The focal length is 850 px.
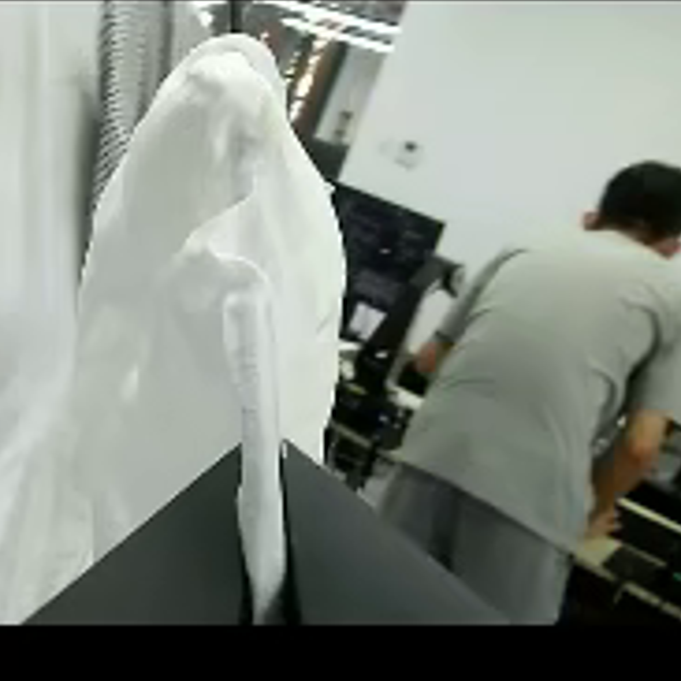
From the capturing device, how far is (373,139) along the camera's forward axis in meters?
4.212

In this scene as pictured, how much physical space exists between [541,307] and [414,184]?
2.547 m

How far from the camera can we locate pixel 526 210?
377.3 cm

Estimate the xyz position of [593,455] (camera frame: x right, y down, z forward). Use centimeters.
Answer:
(47.4, 21.8, 165.7)

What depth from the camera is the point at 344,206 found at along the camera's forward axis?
2.922 metres

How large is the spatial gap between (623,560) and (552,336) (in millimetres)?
572

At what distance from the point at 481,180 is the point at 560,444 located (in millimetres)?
2503

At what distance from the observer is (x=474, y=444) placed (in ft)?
5.314

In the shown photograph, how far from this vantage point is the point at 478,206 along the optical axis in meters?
3.899

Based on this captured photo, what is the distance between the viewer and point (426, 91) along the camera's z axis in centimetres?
408.4

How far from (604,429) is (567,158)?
2.320m

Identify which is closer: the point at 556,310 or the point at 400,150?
the point at 556,310

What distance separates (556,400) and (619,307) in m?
0.203

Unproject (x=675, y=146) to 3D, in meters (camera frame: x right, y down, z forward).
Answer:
(1.298, -0.754, 3.498)

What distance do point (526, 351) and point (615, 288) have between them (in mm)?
194

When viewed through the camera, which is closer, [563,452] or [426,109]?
[563,452]

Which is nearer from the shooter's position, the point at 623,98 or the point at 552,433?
the point at 552,433

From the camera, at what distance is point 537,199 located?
3.750 meters

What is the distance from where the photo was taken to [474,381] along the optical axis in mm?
1649

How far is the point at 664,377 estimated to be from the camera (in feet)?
5.312

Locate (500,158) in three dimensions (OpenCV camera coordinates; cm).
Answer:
(70.0, -80.4, 386.5)
